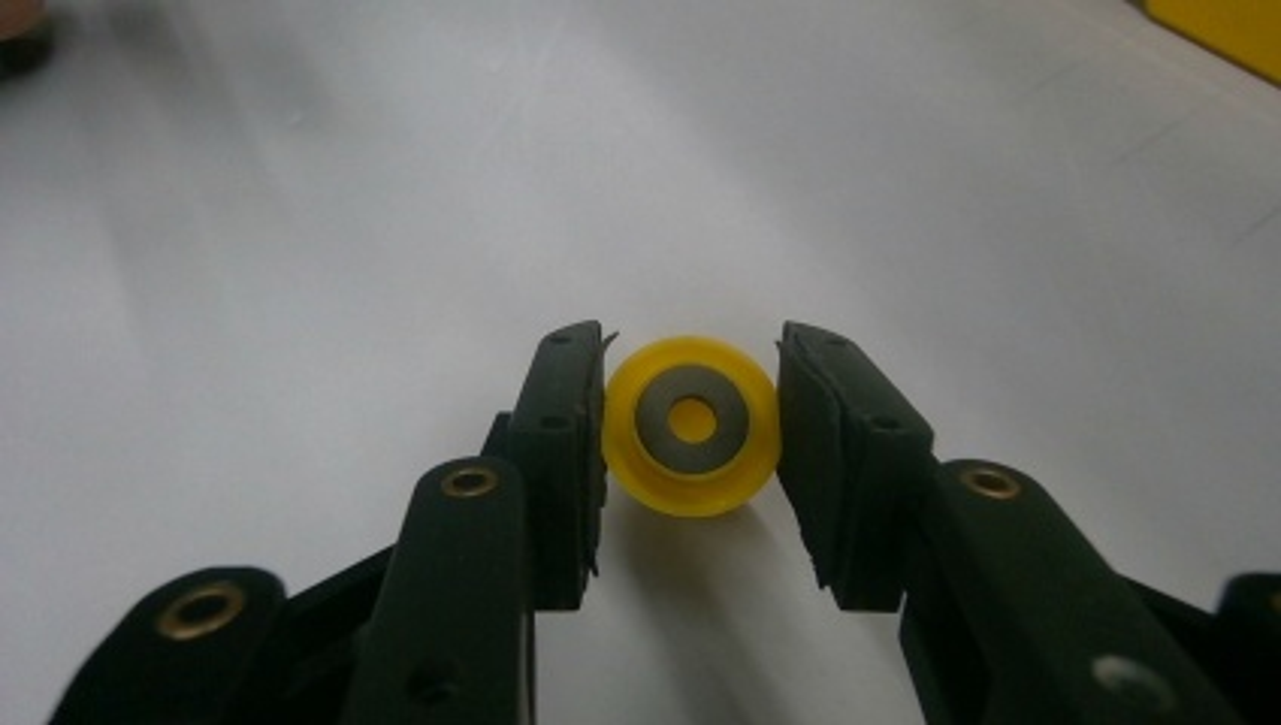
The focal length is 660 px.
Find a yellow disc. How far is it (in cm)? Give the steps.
Location: (690, 445)
Edge pixels: (691, 336), (691, 515)
Apparent size = 515 − 336 = 179 px
Actual size ≈ 2.4 cm
Distance = focal length × actual size ÷ apparent size = 660 × 2.4 ÷ 179 = 8.8 cm
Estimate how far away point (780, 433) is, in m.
0.09
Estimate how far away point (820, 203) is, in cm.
15.7
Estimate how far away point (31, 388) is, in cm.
13.4
